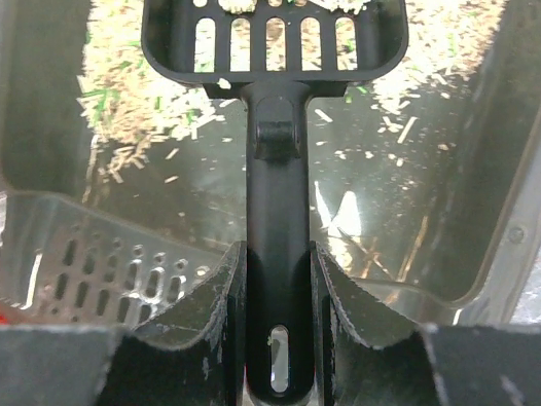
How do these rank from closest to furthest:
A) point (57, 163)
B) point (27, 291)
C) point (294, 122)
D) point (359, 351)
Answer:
point (359, 351)
point (294, 122)
point (27, 291)
point (57, 163)

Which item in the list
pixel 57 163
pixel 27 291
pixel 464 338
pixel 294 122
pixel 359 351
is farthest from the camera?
pixel 57 163

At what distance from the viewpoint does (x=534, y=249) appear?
0.507 ft

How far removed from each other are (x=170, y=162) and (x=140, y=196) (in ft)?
0.093

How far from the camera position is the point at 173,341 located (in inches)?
2.70

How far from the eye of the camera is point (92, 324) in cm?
18.3

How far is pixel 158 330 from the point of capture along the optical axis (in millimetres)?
76

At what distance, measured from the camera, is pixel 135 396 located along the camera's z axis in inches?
1.71

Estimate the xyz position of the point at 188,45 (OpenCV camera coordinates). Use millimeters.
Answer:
(-33, -63, 161)

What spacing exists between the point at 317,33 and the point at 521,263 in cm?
12.1

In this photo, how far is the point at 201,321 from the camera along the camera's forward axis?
83mm

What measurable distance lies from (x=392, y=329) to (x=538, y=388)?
4.5cm

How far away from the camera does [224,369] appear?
0.082 metres

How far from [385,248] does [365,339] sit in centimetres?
18.0

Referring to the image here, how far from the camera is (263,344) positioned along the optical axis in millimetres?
128

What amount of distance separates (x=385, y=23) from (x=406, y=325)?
0.121 metres

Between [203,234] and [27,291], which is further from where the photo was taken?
[203,234]

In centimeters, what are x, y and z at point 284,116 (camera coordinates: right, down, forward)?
(0.5, -2.8, 13.1)

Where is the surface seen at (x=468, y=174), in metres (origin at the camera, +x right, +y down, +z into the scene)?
(0.113, -0.016, 0.224)

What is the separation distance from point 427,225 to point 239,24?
15.5 centimetres

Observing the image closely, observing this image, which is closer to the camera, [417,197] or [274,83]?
[274,83]

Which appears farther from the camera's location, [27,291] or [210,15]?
[27,291]

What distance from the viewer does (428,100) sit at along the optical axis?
0.754 ft
